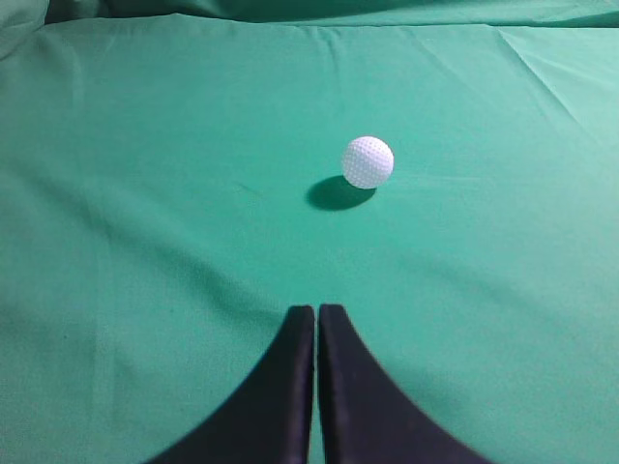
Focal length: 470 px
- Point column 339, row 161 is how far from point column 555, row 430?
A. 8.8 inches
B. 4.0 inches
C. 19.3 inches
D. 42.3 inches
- A
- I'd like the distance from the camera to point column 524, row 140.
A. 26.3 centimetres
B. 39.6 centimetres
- B
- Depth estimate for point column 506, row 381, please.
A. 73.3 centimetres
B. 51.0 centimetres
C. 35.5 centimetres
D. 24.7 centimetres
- D
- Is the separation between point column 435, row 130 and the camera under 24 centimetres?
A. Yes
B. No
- B
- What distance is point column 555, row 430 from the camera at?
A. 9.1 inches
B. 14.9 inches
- A
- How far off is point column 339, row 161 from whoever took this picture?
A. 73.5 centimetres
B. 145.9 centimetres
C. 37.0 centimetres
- C
